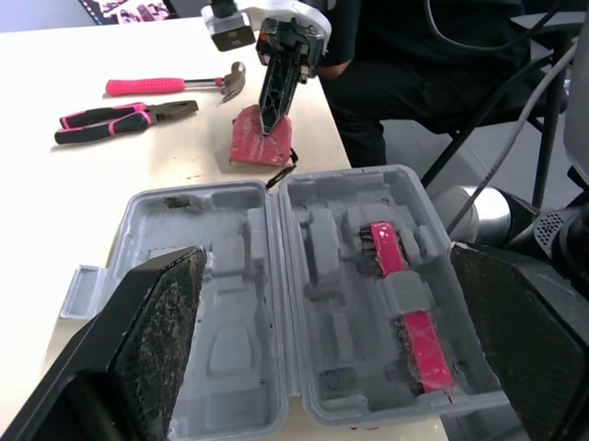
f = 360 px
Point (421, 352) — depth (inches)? It's roughly 8 inches from the lens.
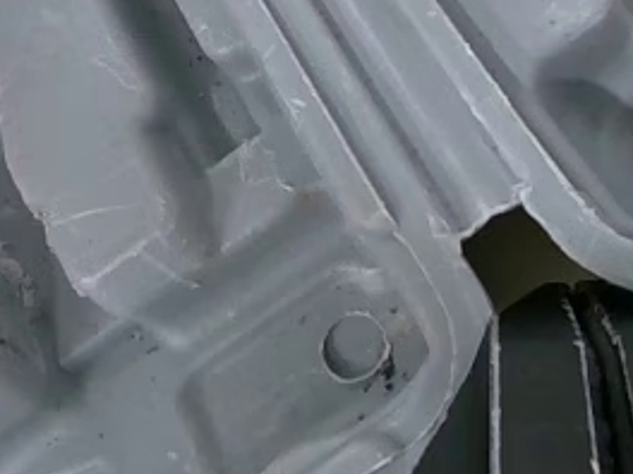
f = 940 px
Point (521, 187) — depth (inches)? It's roughly 4 inches from the lens.
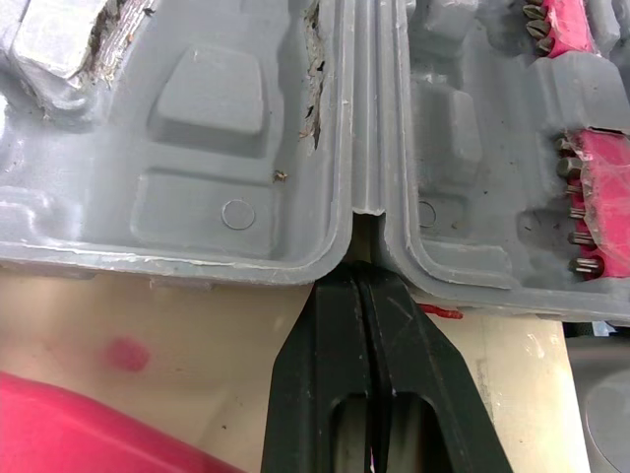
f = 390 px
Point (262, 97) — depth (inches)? It's roughly 4 inches from the lens.
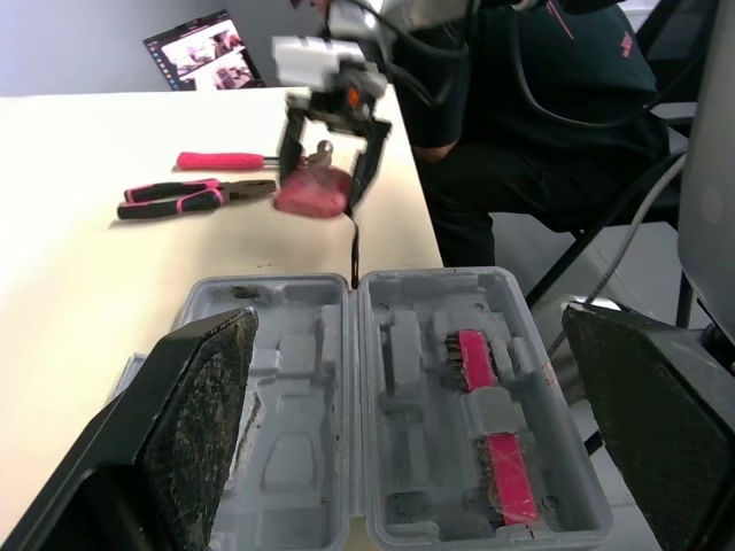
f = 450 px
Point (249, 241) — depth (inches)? It's roughly 16 inches from the lens.
